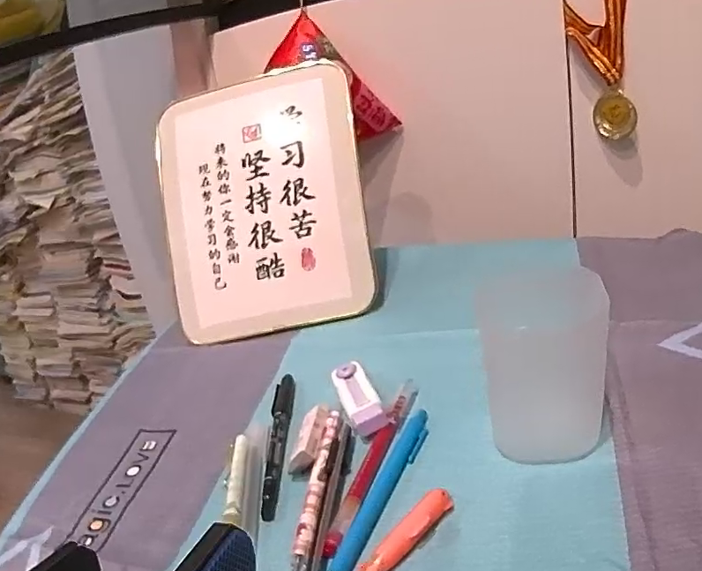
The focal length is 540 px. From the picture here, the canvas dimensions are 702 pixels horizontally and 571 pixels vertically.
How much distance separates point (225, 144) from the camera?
501 millimetres

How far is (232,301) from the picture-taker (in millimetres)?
501

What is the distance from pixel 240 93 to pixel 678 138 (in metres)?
0.537

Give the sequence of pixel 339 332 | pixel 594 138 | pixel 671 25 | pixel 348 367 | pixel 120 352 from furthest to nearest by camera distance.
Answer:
pixel 120 352
pixel 594 138
pixel 671 25
pixel 339 332
pixel 348 367

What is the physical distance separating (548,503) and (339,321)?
27.0 centimetres

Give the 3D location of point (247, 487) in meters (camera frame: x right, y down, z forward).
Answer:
(-0.069, 0.122, 0.321)

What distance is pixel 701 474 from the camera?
0.241 m

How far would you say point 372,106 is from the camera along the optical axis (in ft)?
2.293

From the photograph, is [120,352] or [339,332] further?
[120,352]

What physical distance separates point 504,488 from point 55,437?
5.019 ft

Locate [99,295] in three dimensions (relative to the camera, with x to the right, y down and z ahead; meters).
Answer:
(-0.601, 0.003, 1.194)

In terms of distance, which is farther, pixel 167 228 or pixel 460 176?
pixel 460 176

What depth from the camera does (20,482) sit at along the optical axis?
1260 millimetres

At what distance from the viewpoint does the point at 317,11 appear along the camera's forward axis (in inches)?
27.61

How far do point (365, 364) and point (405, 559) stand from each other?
18.6cm

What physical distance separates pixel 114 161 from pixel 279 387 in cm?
65.7

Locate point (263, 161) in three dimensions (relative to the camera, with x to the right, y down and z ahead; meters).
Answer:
(-0.085, -0.115, 0.497)

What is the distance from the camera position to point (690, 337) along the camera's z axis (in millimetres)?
351

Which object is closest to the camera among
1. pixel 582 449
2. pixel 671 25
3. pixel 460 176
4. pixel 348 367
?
pixel 582 449

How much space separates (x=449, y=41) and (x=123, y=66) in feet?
1.661

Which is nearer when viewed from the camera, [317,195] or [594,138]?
[317,195]

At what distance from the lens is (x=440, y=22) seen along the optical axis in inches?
25.87

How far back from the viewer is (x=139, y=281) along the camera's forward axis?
98.0 centimetres
